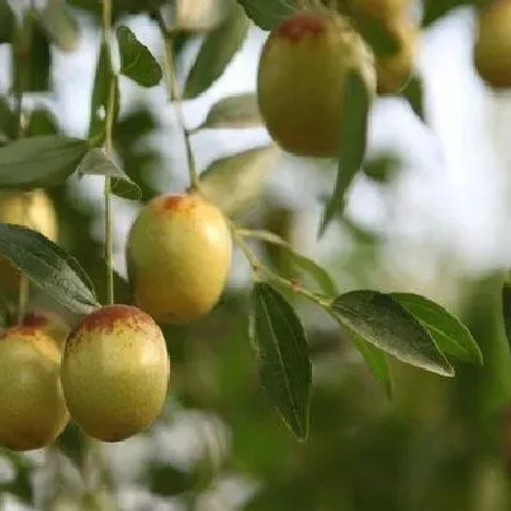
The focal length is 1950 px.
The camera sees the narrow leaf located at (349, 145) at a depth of 41.2 cm.
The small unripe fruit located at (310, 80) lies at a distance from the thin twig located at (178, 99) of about 7.4 cm.
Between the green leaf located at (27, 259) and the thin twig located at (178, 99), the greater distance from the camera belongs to the thin twig.
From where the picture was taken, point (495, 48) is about 51.6 cm away.
